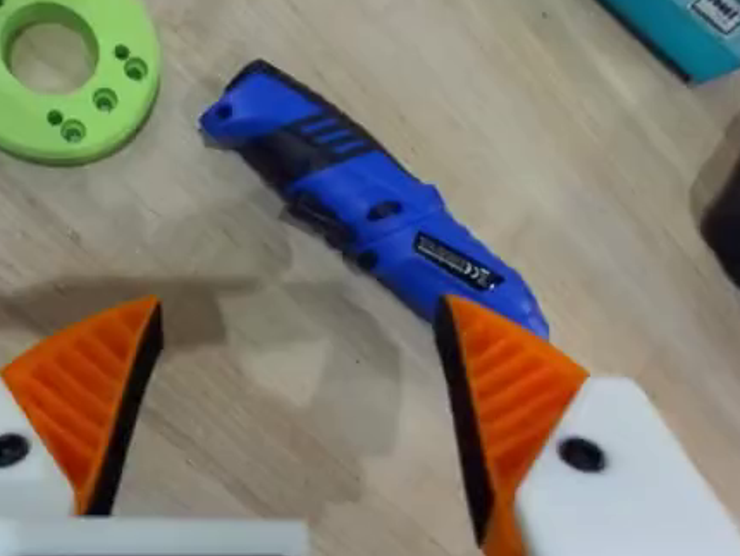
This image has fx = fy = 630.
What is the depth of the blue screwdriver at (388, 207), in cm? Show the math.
True span: about 5.0 cm
Edges: (347, 258), (414, 176)
Span in pixels = sqrt((414 - 347)^2 + (258 - 176)^2) = 106 px
Depth = focal length * true span / span in pixels = 630 * 5.0 / 106 = 29.7 cm
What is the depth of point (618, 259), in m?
0.381
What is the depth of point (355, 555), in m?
0.323
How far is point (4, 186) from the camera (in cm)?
27.0
